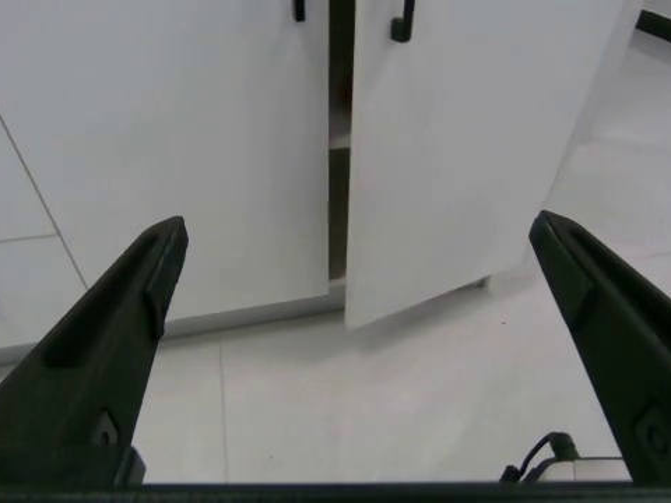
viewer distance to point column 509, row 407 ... 0.771 m.
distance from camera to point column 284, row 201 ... 0.675 m.
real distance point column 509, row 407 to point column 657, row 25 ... 2.136 m.
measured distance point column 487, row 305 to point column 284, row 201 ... 0.488 m.
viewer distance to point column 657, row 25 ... 2.048 m.
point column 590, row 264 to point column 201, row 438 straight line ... 0.743 m.
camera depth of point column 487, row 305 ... 0.920 m.
